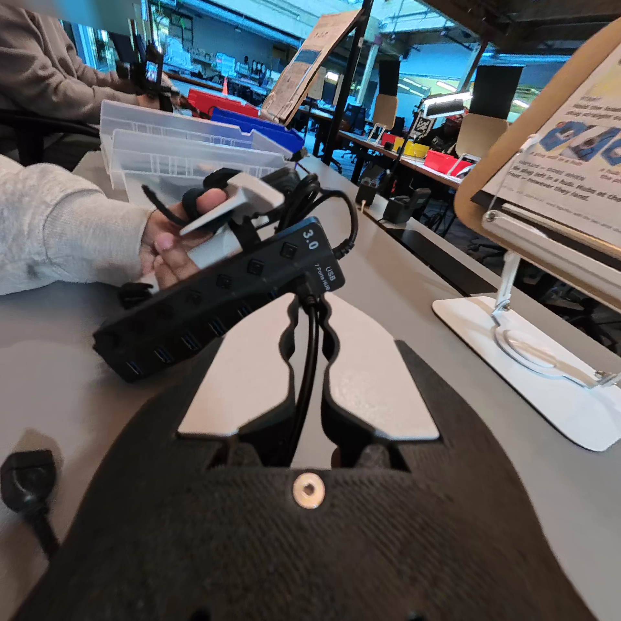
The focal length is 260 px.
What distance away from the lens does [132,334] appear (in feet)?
0.524

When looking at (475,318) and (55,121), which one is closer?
(475,318)

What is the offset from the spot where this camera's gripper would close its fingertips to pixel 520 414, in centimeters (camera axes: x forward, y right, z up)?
(11.7, 21.2, -11.1)

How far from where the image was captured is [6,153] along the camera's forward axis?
0.782m

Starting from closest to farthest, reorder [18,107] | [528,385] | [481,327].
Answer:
[528,385]
[481,327]
[18,107]

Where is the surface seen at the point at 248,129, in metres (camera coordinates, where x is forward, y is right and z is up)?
(0.806, -0.191, 0.560)

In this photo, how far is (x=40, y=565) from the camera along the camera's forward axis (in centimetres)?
12.0

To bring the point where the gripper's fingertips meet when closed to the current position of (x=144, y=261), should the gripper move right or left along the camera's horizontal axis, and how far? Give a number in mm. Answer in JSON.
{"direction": "left", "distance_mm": 142}

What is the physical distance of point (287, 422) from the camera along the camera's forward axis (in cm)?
7.3

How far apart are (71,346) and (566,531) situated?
1.291ft

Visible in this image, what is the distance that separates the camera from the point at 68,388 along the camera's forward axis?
0.594 ft

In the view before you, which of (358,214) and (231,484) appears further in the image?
(358,214)

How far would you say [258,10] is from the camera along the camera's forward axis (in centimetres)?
471.9

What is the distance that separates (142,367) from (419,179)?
2363 mm

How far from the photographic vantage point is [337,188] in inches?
32.22

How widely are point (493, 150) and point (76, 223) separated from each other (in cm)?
43.1

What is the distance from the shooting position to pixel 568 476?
0.220 metres

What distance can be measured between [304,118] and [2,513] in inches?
186.33

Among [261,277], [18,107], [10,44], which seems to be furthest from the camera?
[18,107]

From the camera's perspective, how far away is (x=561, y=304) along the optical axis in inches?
80.13

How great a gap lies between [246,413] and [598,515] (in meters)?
0.301

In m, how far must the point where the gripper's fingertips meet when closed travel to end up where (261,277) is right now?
0.032

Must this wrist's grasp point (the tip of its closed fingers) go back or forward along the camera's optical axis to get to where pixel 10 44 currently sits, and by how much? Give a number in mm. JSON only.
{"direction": "forward", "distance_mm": 474}

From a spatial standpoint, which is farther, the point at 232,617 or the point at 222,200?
the point at 222,200

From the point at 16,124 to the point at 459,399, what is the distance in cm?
114.5

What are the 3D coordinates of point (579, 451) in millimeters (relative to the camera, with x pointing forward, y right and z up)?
(243, 251, -131)

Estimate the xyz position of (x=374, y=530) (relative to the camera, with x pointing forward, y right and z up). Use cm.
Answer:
(4.5, 1.1, -3.8)
